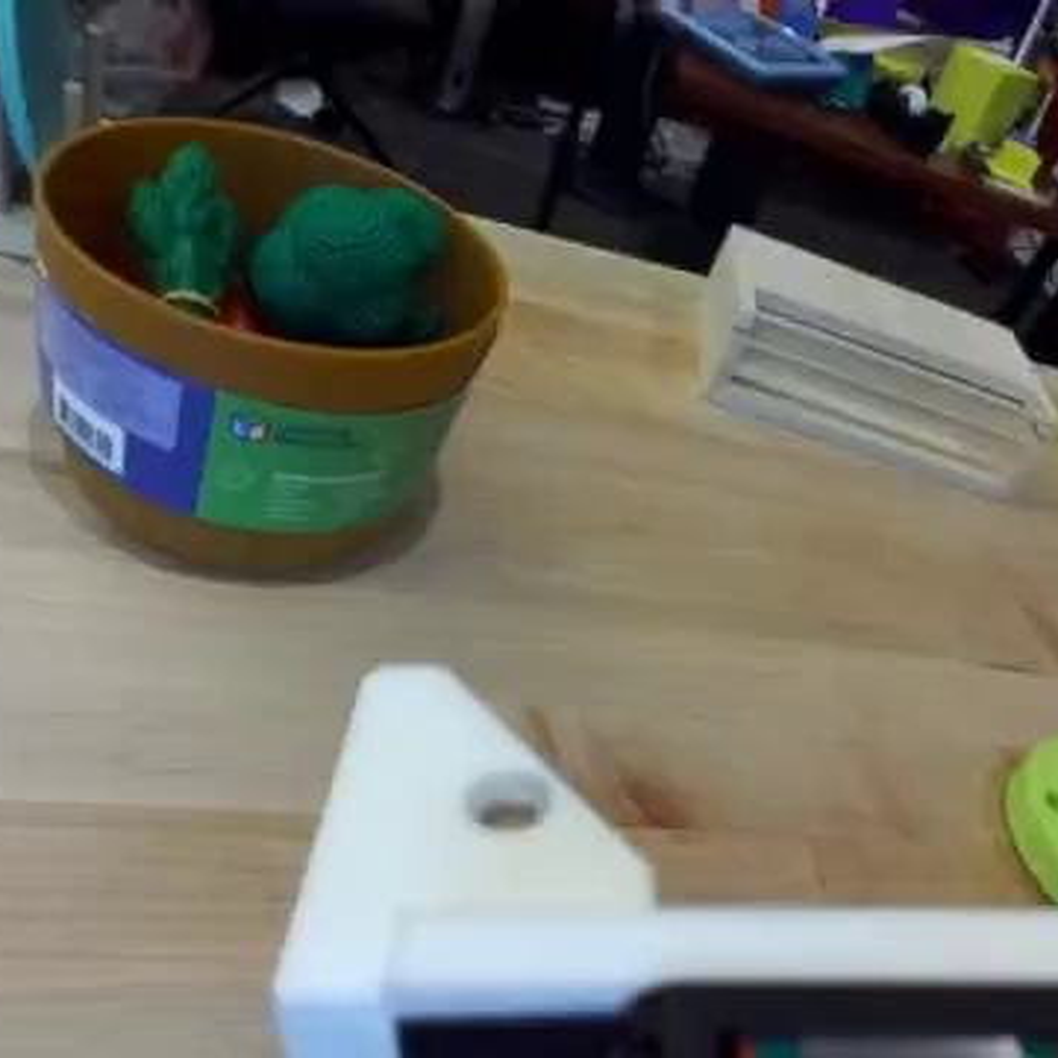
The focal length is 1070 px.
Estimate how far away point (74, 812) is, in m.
0.273
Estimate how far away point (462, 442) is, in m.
0.450
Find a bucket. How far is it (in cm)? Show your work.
Position in the image: (254, 439)
Opposite edges: (39, 345), (489, 345)
Apparent size = 489 - 39 = 450 px
Physical size: about 12.8 cm
Distance from the camera = focal length * physical size / apparent size = 1070 * 12.8 / 450 = 30.4 cm
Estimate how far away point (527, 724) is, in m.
0.349
